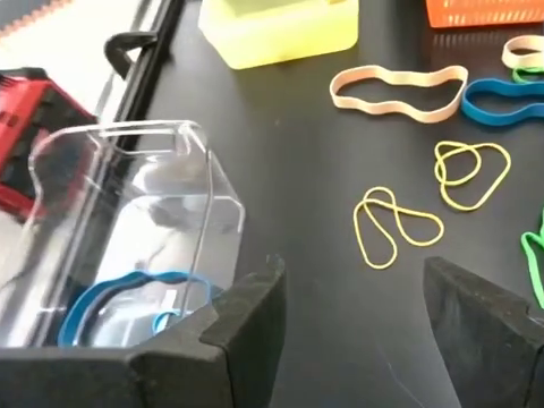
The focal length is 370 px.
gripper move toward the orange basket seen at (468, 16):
Right by 15.4 cm, up by 11.9 cm, forward by 36.9 cm
